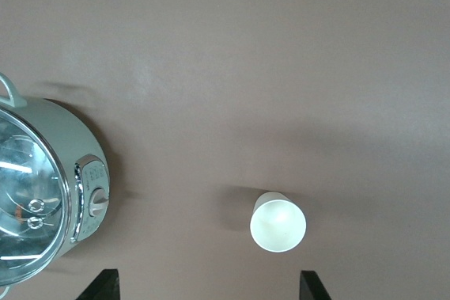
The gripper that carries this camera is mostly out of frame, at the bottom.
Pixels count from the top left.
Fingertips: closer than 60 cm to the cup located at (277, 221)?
yes
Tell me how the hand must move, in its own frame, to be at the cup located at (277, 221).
8.0 cm to the right, 3.2 cm down, 26.9 cm forward
